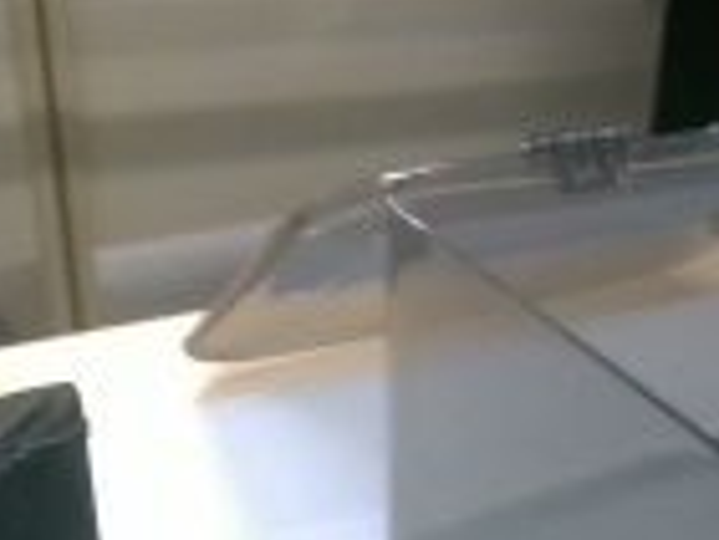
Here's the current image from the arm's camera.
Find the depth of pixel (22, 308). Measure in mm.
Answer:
1613 millimeters.
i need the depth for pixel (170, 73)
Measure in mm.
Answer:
1473 millimeters.
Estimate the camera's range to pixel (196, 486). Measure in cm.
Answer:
30.0 centimeters.
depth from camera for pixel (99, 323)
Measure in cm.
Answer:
156.0 centimeters.
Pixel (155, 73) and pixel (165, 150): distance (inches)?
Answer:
4.1 inches.
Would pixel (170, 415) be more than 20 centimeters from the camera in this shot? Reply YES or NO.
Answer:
YES.
